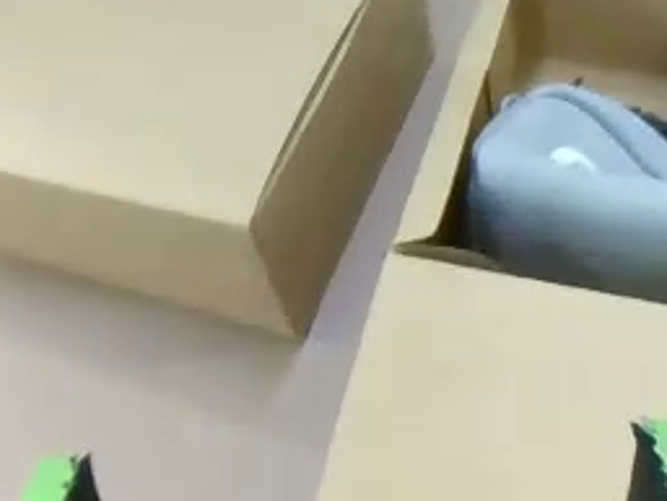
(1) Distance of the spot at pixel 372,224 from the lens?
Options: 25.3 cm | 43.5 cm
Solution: 43.5 cm
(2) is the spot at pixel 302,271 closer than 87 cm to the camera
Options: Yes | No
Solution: Yes
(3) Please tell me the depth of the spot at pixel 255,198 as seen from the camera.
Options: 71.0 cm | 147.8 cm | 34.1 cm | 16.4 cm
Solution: 34.1 cm
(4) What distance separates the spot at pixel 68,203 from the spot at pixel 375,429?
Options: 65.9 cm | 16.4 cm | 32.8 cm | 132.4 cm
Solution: 16.4 cm
